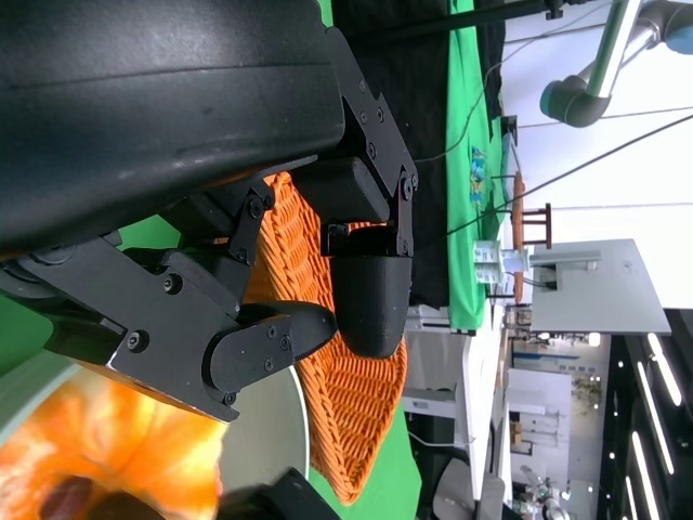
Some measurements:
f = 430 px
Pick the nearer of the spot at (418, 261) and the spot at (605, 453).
spot at (418, 261)
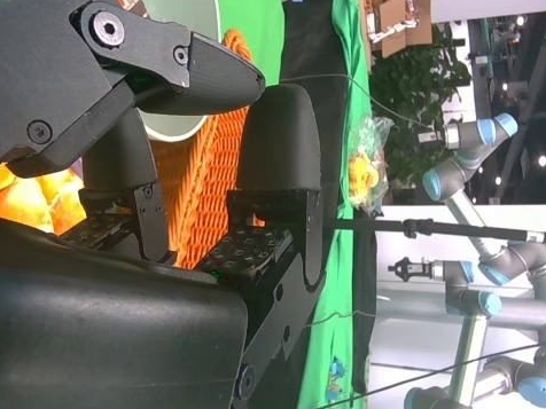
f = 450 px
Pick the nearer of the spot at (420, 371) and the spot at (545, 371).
spot at (545, 371)
